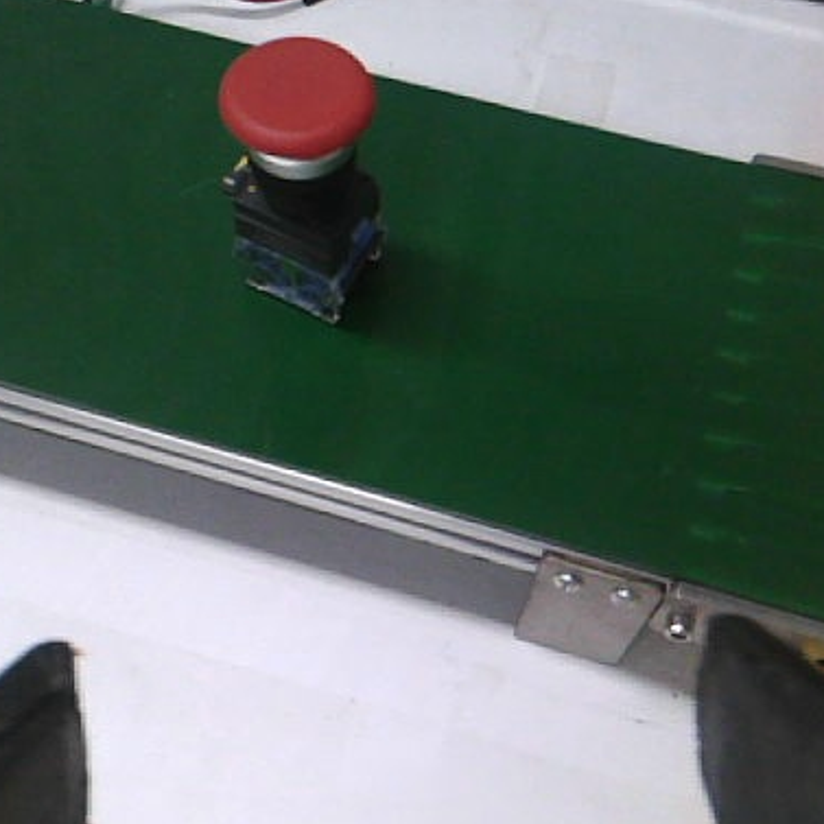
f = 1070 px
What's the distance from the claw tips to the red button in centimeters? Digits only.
18.1

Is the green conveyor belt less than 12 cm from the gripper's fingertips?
no

